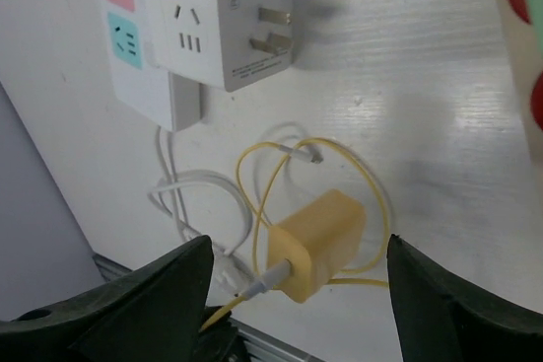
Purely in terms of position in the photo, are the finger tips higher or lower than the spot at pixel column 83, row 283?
higher
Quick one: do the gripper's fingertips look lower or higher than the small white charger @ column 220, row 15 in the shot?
lower
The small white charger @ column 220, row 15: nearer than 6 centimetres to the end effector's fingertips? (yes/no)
no
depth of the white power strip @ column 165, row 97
29 centimetres
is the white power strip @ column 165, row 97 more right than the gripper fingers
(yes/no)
no
